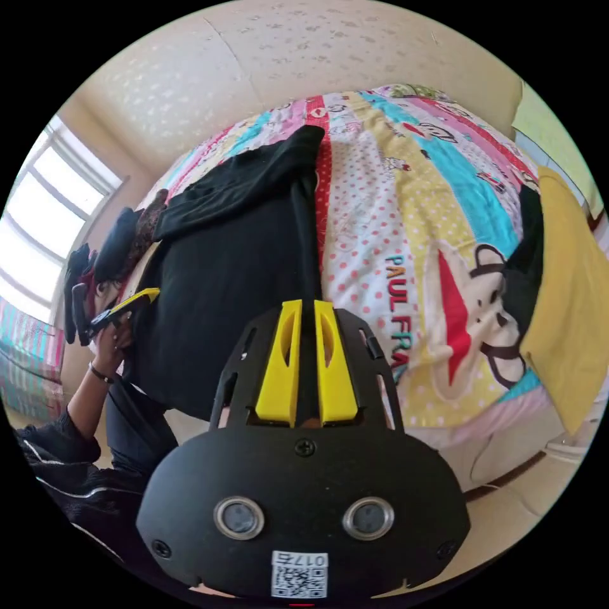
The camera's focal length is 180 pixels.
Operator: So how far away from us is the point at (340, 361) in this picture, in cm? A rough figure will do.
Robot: 8 centimeters or so.
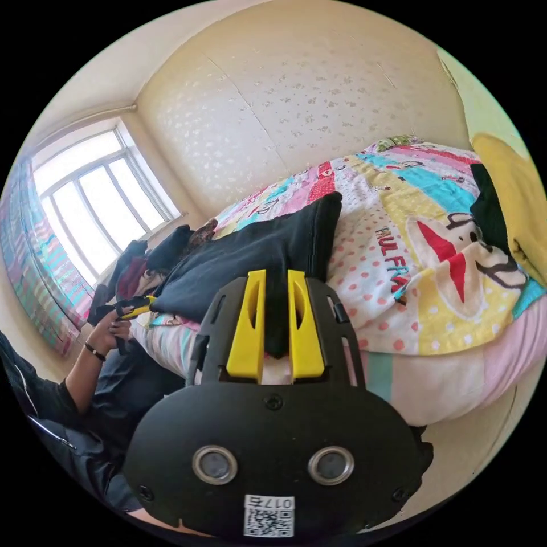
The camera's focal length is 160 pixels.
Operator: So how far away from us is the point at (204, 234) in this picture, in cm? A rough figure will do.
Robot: 61 centimeters or so.
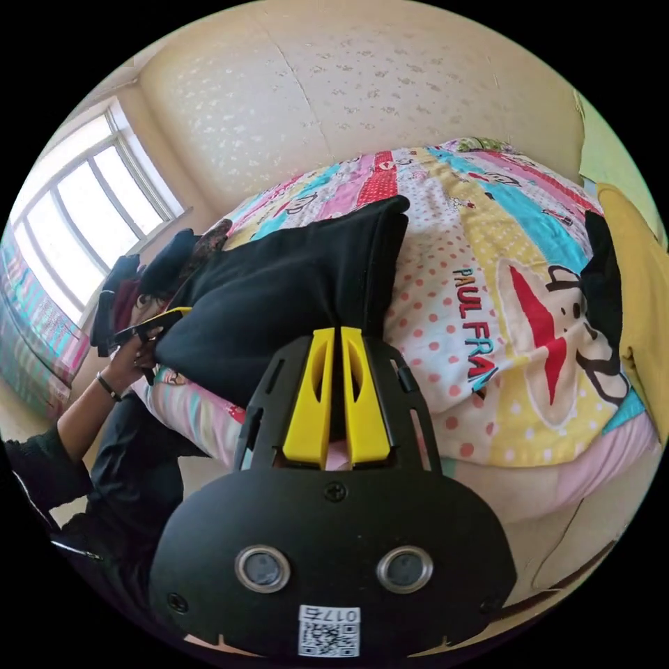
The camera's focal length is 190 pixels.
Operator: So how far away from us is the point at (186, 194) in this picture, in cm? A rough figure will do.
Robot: 110 centimeters or so.
